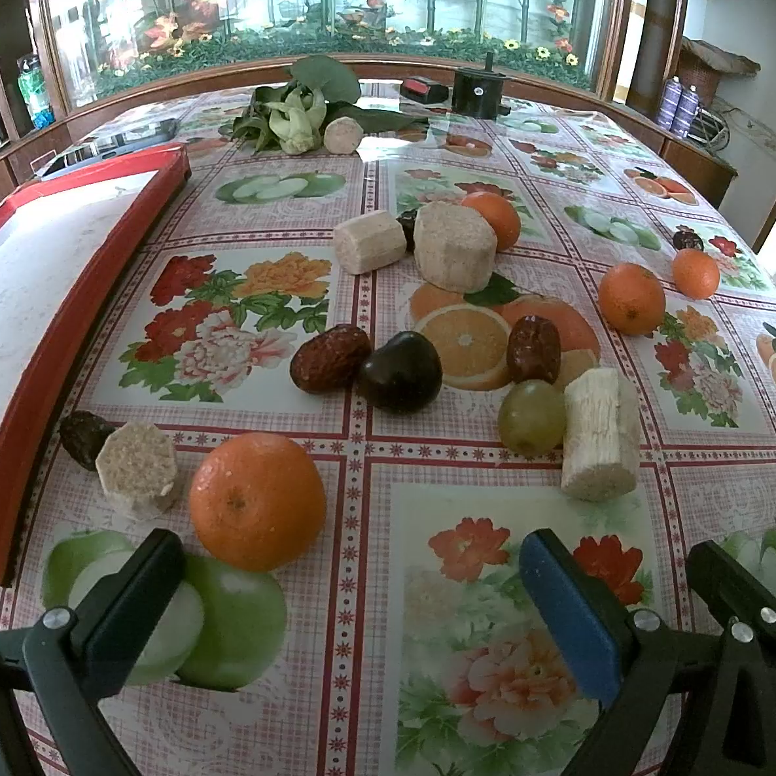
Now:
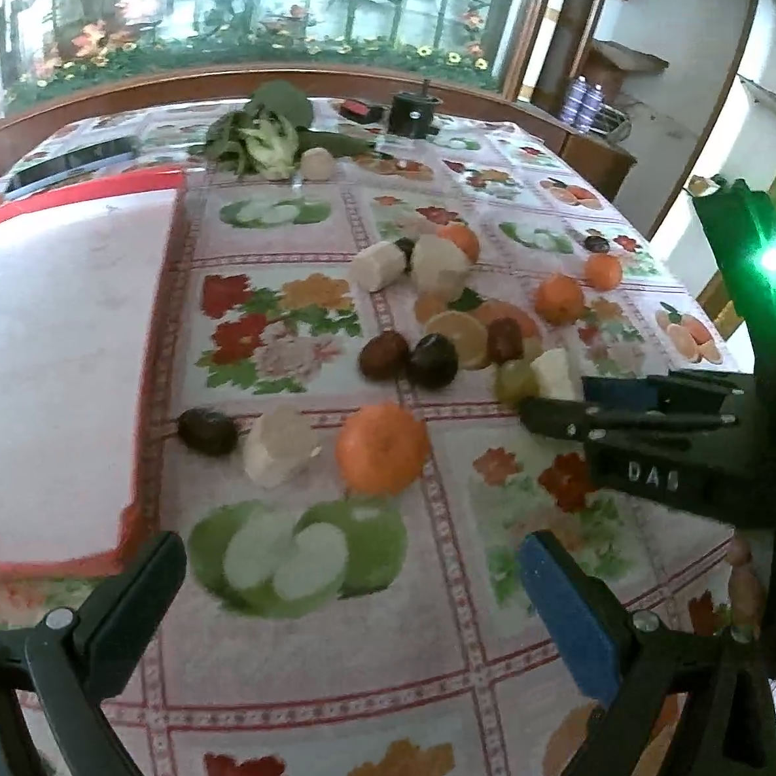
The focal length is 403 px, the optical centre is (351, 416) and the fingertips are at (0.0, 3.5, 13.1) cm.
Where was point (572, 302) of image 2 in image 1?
[645, 304]
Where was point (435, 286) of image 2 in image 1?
[441, 270]
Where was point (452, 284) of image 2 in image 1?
[465, 268]
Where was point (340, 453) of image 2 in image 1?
[192, 497]
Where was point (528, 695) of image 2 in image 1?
out of view
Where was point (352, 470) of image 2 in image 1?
[200, 525]
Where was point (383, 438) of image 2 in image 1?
[233, 490]
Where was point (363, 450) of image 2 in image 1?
[208, 501]
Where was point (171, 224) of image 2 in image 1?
[139, 200]
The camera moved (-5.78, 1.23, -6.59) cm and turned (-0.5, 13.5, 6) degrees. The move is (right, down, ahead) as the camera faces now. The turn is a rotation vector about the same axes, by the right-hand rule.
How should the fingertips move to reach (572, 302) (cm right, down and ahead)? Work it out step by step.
Match in image 1: (645, 304)
Lens distortion: too large to triangulate
Depth by eye ≈ 23.6 cm
Right of the camera ≈ 15.0 cm
Down from the camera ≈ -7.7 cm
Offset = (right, down, depth) − fingertips = (15.0, -7.7, 23.6) − (0.0, 3.5, 13.1) = (15.0, -11.2, 10.5) cm
Would the fingertips close on that exact spot? no
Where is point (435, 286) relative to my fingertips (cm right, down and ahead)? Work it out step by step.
Match in image 1: (441, 270)
Lens distortion: small
Without the rotation = (441, 270) rotated by (0.5, -13.5, -6) degrees = (329, 265)
Disparity in x = 329 − 435 = -106 px
Pixels from centre = 329 − 351 = -22 px
Depth = (focal length × move right − pixels from centre × move ahead) ÷ disparity = (403 × (-5.78) − (-22) × (-6.59)) ÷ (-106) = (-2329.34 − 144.98) ÷ (-106) = -2474.32 ÷ (-106) = 23.3 cm
Right of the camera ≈ 5.2 cm
Down from the camera ≈ -7.9 cm
Offset = (right, down, depth) − fingertips = (5.2, -7.9, 23.3) − (0.0, 3.5, 13.1) = (5.2, -11.4, 10.2) cm
Would the fingertips close on that exact spot? no
